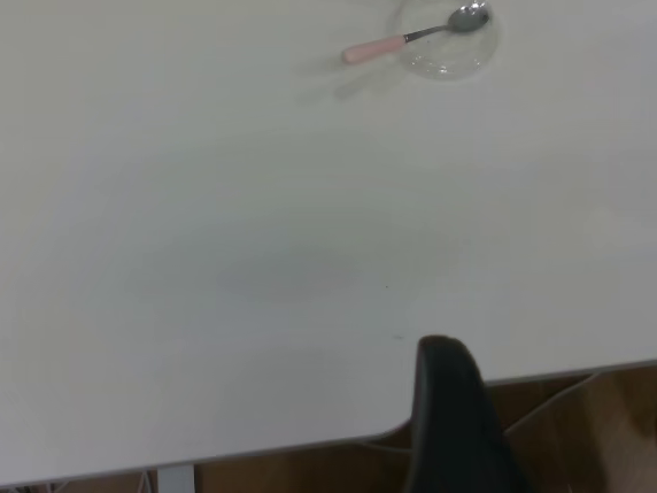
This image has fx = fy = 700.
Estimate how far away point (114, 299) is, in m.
0.491
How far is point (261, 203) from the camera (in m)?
0.519
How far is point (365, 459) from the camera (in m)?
1.207
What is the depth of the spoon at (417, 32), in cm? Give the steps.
Actual span ≈ 12.8 cm
Opposite edges: (342, 53), (489, 13)
Span in pixels = √((489 − 342)² + (53 − 13)²) = 152 px
Distance from the camera = focal length × actual span / span in pixels = 700 × 12.8 / 152 = 58.9 cm
